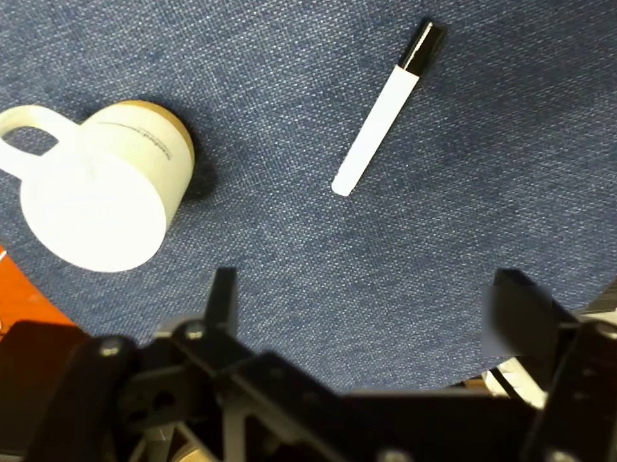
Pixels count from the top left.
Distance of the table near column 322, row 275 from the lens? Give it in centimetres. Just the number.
44.4

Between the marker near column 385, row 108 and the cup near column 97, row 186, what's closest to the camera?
cup

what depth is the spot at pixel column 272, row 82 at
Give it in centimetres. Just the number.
34.3

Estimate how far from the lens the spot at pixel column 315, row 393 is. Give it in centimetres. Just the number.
8.8

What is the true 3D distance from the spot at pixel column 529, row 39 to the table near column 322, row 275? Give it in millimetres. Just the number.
246

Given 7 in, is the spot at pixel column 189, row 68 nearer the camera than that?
No.

